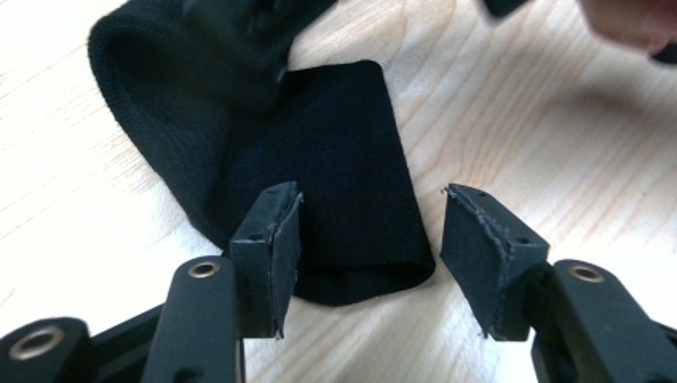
depth of pixel (281, 110) = 12 centimetres
sensor-to-pixel (88, 90) distance = 14 centimetres
estimated depth of pixel (476, 42) = 16 centimetres
line length pixel (476, 42) to pixel (88, 90) = 17 centimetres
pixel (350, 157) range from camera = 11 centimetres
pixel (623, 251) depth (from camera) = 11 centimetres
